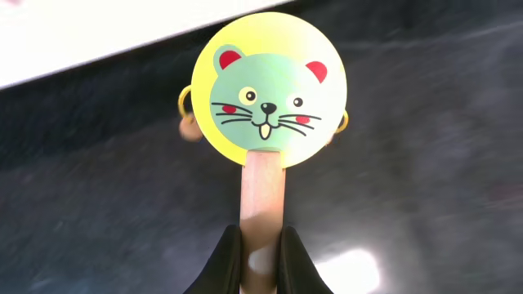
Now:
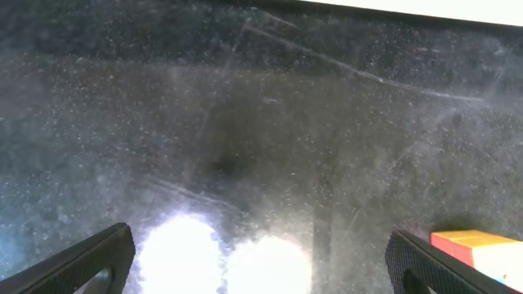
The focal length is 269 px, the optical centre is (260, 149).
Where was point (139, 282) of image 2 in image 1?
out of view
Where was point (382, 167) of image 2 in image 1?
[451, 133]
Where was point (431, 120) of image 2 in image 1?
[483, 64]
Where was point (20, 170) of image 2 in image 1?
[90, 271]
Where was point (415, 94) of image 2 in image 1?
[453, 44]
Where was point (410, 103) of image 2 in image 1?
[451, 56]
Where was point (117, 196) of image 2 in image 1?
[190, 264]
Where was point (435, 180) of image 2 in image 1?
[518, 125]
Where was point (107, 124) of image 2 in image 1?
[156, 195]
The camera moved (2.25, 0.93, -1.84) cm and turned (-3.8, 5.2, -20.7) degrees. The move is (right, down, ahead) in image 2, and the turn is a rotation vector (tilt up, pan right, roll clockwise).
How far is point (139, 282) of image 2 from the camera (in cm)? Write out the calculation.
Same point in image 1: out of view, so can't triangulate
Depth: about 23.1 cm
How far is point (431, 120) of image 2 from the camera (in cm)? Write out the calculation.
Same point in image 1: (483, 64)
Lens distortion: small
Without the rotation = (483, 64) rotated by (3.8, -5.2, 20.7) degrees = (465, 127)
Parallax in x = 465 - 431 = 34 px
Pixels from centre = 465 - 260 = 205 px
Depth = (focal length * move right - pixels from centre * move ahead) / parallax = (269 * 2.25 - 205 * (-1.84)) / 34 = (605.25 - (-377.2)) / 34 = 982.45 / 34 = 28.9 cm
